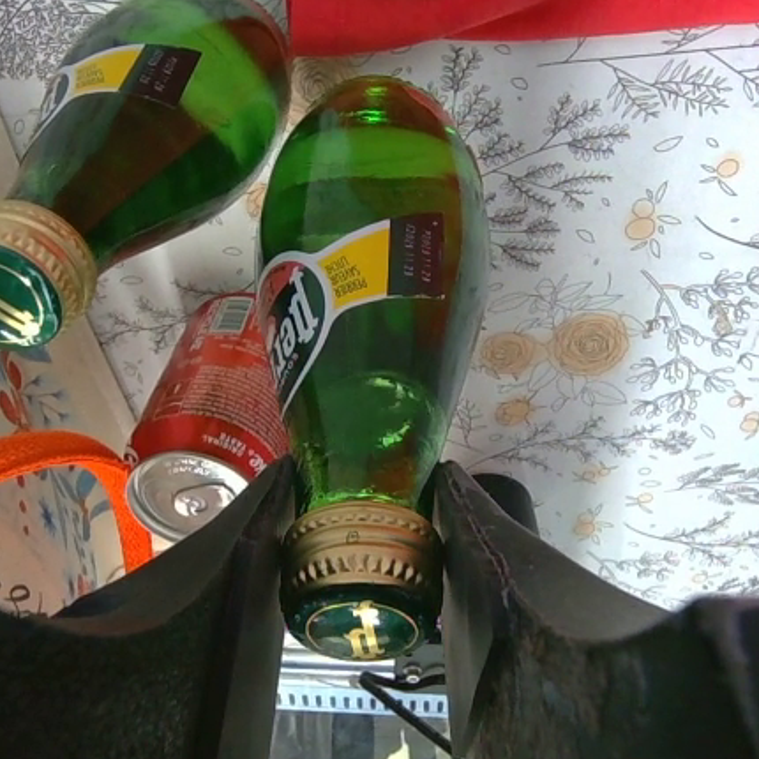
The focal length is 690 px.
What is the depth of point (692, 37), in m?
0.268
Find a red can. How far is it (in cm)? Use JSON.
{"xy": [209, 431], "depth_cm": 26.1}
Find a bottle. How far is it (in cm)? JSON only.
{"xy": [166, 105], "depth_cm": 17.7}
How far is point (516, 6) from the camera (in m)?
0.254
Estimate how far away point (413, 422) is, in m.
0.139
